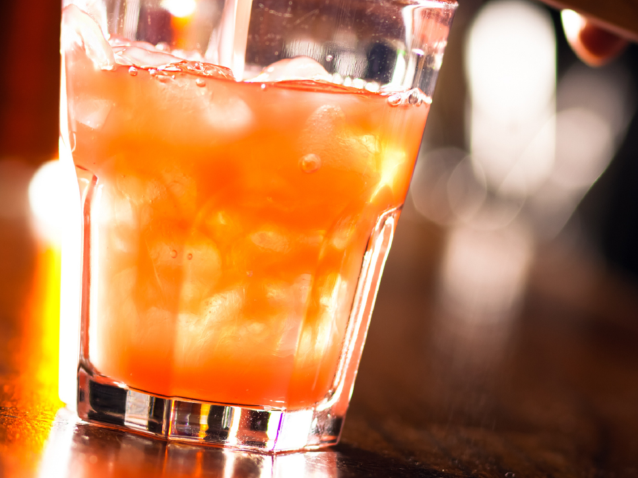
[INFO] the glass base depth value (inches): 13
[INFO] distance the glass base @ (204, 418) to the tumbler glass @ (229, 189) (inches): 2
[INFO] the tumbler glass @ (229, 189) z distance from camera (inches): 14
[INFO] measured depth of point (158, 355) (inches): 14
